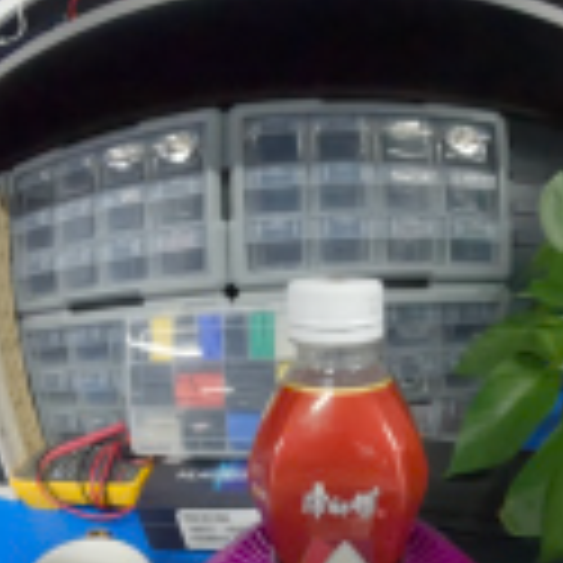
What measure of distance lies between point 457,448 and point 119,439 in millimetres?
330

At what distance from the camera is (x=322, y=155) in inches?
14.33

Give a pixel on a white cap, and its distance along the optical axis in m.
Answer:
[335, 313], 0.106 m

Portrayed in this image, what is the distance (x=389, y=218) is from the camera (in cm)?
36.6

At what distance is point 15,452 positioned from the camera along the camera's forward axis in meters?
0.343

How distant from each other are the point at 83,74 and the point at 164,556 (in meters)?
0.459

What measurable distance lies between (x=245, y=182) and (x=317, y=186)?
0.068 metres

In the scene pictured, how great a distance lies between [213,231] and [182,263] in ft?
0.145

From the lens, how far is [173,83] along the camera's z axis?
15.93 inches

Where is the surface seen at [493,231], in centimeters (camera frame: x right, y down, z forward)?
(20.9, -5.8, 35.6)

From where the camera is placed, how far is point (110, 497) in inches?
12.16

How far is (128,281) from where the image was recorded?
0.387 meters

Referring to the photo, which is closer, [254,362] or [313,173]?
[254,362]

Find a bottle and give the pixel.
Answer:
(340,488)

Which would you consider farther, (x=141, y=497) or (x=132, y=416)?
(x=132, y=416)

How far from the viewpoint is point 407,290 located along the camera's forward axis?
0.368 m

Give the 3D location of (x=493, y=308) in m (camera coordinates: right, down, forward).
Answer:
(0.215, 0.021, 0.361)

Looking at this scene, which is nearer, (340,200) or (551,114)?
(340,200)

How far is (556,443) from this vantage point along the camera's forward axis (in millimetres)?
156
